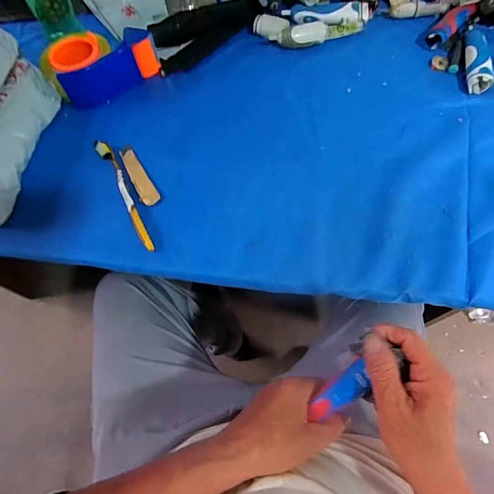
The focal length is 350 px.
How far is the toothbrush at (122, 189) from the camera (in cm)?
45.9
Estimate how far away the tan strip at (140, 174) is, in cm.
47.9
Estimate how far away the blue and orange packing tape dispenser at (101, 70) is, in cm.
53.4
